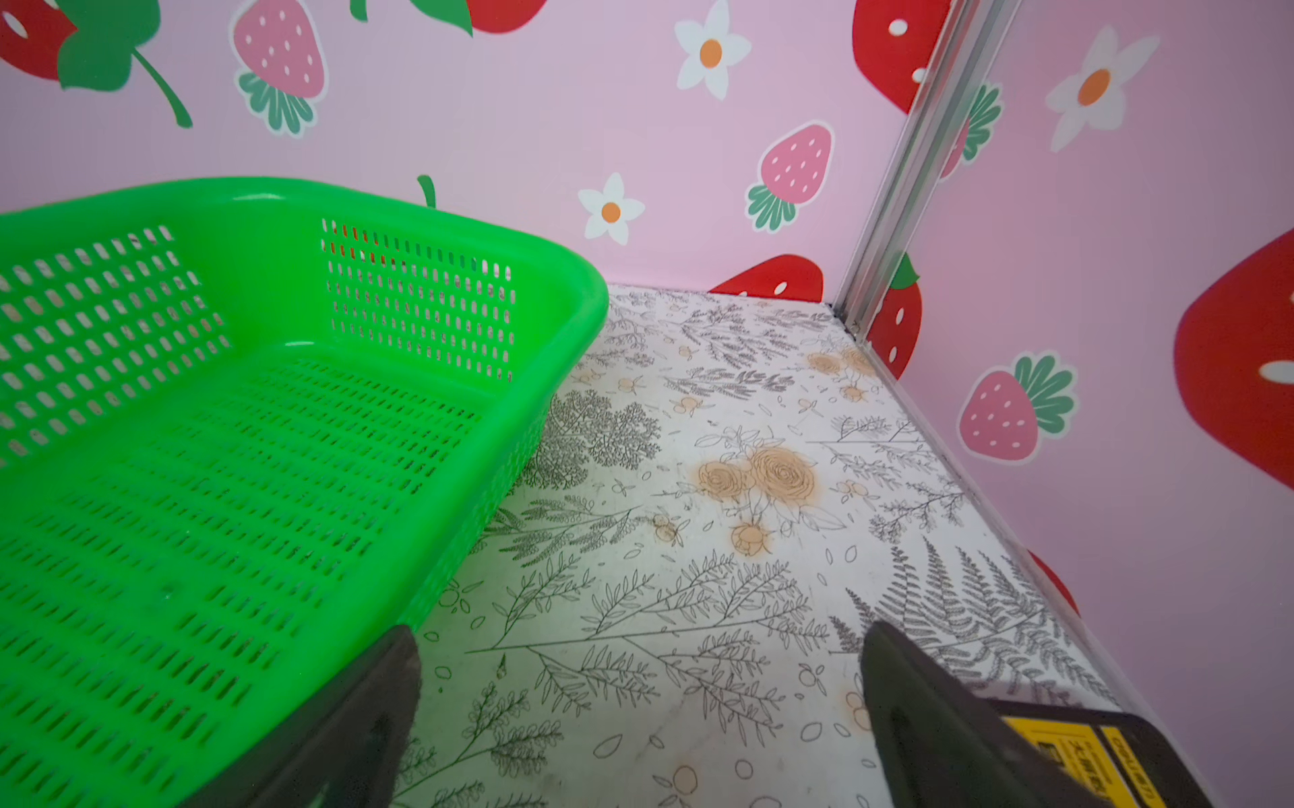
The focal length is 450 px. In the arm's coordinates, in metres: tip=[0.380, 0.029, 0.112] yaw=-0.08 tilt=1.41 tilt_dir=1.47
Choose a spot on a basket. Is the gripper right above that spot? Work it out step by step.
Basket: at (209, 455)
Going straight down, the gripper lands: below the image
Offset right in the image ≈ -0.212 m
Offset up in the image ≈ 0.129 m
Image right, in the arm's axes = (cos(yaw), sin(yaw)) = (cos(-0.08), sin(-0.08)) = (0.997, -0.080)
Image up, in the arm's axes = (-sin(yaw), cos(yaw)) = (0.080, 0.997)
Move = offset right * image right + offset up * image up = -0.212 * (0.997, -0.080) + 0.129 * (0.080, 0.997) = (-0.201, 0.146) m
Goal = tip + move = (0.380, 0.029) + (-0.201, 0.146) = (0.179, 0.175) m
Length of the move = sqrt((-0.201)^2 + 0.146^2) = 0.248 m
Lined up (within 0.02 m)? 0.248 >= 0.02, so no
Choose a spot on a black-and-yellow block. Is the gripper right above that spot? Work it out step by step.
Black-and-yellow block: at (1092, 756)
Going straight down, the gripper lands: below the image
Offset right in the image ≈ 0.173 m
Offset up in the image ≈ 0.012 m
Image right, in the arm's axes = (cos(yaw), sin(yaw)) = (cos(-0.08), sin(-0.08)) = (0.997, -0.080)
Image up, in the arm's axes = (-sin(yaw), cos(yaw)) = (0.080, 0.997)
Move = offset right * image right + offset up * image up = 0.173 * (0.997, -0.080) + 0.012 * (0.080, 0.997) = (0.173, -0.002) m
Goal = tip + move = (0.380, 0.029) + (0.173, -0.002) = (0.553, 0.027) m
Length of the move = sqrt(0.173^2 + (-0.002)^2) = 0.173 m
Lined up (within 0.02 m)? 0.173 >= 0.02, so no
